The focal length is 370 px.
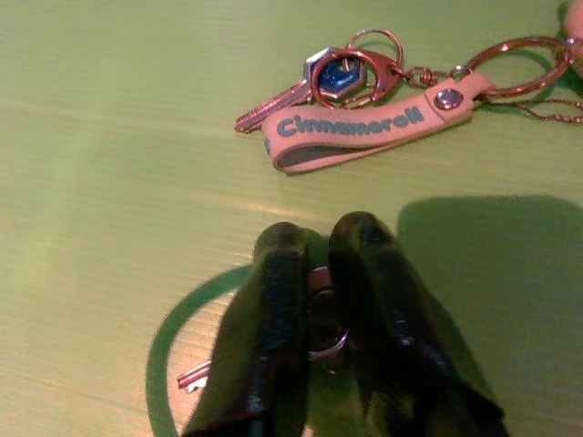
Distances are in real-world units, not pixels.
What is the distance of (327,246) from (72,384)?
8.7 cm

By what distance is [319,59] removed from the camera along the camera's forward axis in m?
0.120

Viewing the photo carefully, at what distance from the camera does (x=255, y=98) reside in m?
0.130

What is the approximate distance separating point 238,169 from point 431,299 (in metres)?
0.079

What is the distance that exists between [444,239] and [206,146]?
8.4cm

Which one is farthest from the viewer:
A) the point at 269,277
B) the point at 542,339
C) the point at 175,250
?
the point at 175,250

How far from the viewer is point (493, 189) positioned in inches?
4.21

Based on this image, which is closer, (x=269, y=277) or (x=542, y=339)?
(x=269, y=277)

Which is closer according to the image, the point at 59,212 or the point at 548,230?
the point at 548,230

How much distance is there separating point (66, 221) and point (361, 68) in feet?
0.374

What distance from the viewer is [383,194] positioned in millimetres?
112

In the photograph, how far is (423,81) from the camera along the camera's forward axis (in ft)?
0.382

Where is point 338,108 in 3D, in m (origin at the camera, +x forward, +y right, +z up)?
(0.113, 0.014, 0.033)

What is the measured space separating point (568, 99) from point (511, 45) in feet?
0.077

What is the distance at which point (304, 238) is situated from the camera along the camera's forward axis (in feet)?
0.300

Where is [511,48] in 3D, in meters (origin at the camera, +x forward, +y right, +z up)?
(0.113, 0.068, 0.052)

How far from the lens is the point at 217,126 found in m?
0.131

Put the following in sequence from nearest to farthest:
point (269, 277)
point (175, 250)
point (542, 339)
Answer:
1. point (269, 277)
2. point (542, 339)
3. point (175, 250)

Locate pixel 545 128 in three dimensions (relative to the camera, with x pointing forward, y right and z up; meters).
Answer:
(0.108, 0.075, 0.026)

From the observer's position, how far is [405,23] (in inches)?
4.93

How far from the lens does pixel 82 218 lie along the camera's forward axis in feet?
0.424

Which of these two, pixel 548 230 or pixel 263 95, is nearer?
pixel 548 230
